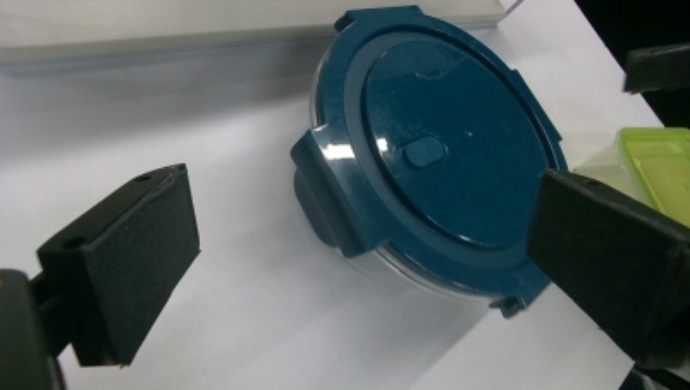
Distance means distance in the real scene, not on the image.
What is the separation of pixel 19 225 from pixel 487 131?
0.207 m

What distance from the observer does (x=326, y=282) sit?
0.632ft

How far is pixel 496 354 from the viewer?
0.740ft

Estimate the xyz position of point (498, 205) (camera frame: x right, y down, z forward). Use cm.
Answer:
(6.9, 0.5, 17.0)

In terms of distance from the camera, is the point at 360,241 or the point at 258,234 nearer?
the point at 360,241

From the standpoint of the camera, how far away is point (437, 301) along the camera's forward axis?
0.220 m

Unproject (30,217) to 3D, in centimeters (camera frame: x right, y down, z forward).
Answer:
(-12.5, 0.9, 14.4)

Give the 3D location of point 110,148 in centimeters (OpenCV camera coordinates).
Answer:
(-10.7, -2.1, 16.8)

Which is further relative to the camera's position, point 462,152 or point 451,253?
point 462,152

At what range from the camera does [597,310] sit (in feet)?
0.261

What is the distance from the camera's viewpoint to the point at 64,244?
0.196 ft

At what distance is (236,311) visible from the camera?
0.167 meters

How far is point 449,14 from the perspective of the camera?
0.319 m

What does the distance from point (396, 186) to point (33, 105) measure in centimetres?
16.1

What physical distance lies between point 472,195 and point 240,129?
0.124 meters

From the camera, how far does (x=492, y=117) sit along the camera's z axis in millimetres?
193

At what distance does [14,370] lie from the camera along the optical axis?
0.043m

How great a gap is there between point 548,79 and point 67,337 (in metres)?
0.434

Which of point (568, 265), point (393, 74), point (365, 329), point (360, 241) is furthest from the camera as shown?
point (365, 329)

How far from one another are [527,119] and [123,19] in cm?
21.5

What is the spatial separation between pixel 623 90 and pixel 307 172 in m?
0.206

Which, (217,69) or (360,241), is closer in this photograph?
(360,241)

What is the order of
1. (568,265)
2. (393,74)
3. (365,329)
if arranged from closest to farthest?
(568,265), (393,74), (365,329)
